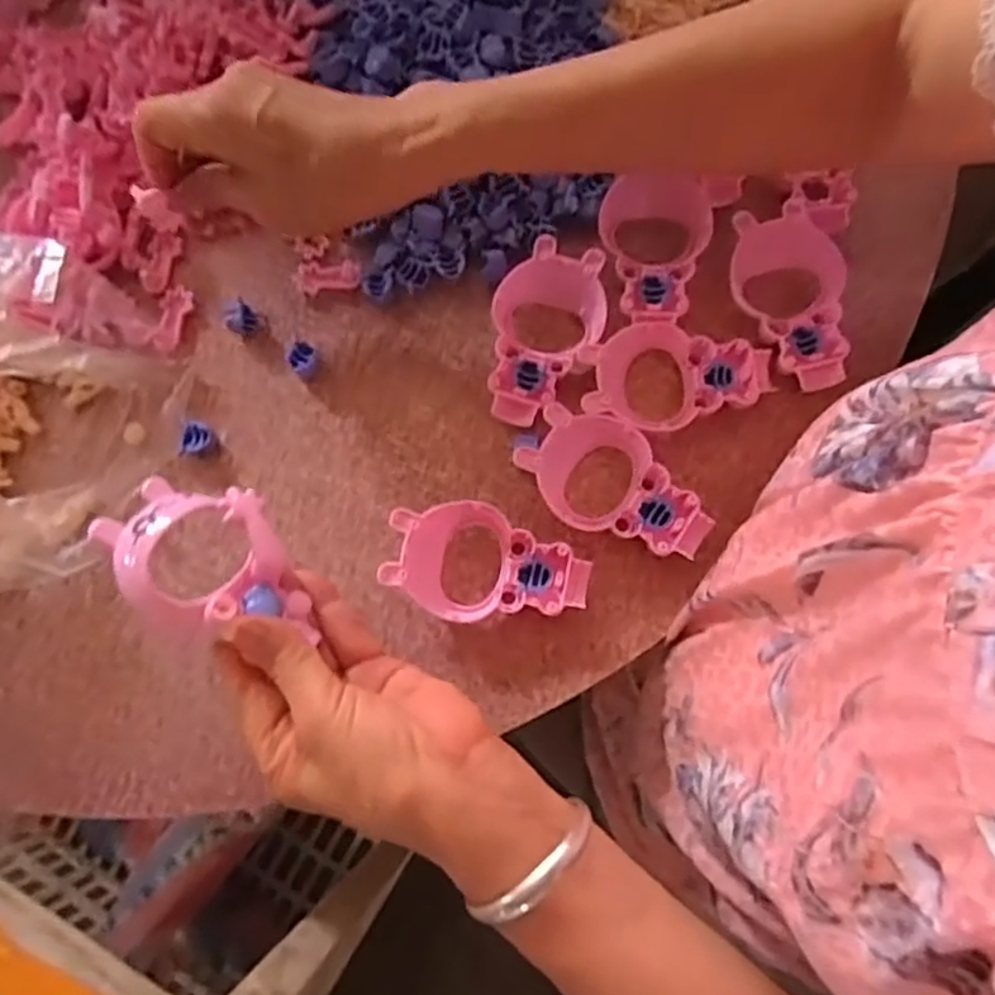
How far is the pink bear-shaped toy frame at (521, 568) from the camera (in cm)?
37.8
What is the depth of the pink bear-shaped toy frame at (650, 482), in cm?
38.5
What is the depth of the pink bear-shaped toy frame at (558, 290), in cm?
40.5
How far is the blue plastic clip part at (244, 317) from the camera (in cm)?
42.2
